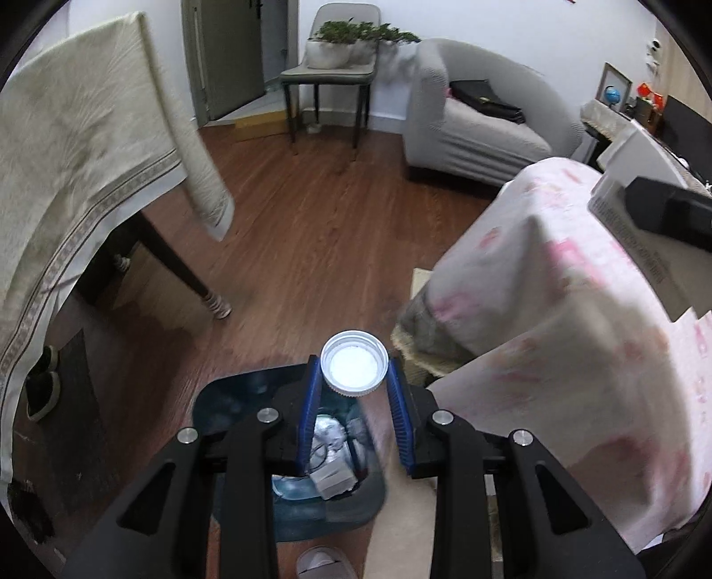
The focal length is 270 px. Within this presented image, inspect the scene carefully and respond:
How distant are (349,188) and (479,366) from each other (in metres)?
0.984

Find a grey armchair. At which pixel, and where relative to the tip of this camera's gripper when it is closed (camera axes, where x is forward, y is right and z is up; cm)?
[481,129], offset (65.6, 46.5, 63.9)

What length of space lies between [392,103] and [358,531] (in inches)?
72.27

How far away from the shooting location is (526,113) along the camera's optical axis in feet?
2.832

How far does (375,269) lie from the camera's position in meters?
0.804

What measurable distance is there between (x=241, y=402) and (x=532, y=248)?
1.436 feet

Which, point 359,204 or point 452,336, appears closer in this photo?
point 452,336

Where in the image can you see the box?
(637, 232)

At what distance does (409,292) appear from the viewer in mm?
762

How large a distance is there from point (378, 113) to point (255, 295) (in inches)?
51.83

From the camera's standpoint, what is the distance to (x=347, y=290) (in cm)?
75.7

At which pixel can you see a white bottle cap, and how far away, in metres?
(355, 369), 0.127 metres

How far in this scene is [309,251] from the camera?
834mm

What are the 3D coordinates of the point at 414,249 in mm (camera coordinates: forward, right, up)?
(861, 195, 149)

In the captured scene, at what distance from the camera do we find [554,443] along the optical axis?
12.0cm

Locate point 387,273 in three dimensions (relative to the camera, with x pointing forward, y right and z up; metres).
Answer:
(0.797, 0.099, 0.063)

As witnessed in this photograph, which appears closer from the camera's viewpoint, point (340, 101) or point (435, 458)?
point (435, 458)

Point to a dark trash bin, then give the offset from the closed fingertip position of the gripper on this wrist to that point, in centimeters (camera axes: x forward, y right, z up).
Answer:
(249, 392), offset (24.5, -15.8, -11.3)

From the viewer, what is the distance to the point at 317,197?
3.277 feet

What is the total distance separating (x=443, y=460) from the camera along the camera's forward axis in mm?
62

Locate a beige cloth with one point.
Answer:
[67,178]

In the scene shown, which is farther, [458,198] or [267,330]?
[458,198]
